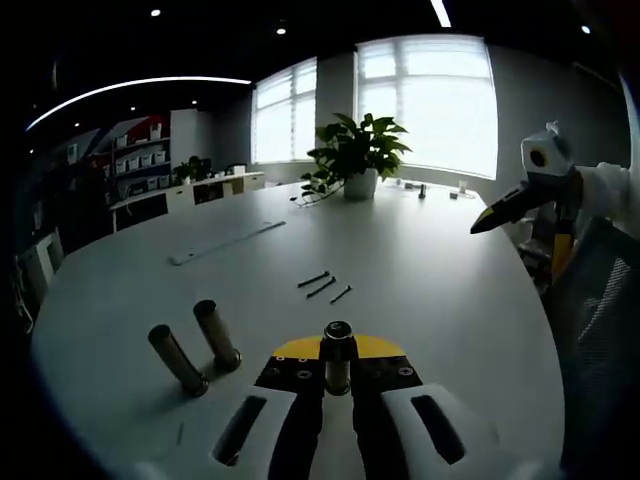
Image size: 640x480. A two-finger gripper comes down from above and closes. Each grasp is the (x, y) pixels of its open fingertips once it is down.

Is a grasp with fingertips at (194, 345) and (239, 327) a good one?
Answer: Yes

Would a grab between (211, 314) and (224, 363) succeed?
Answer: Yes

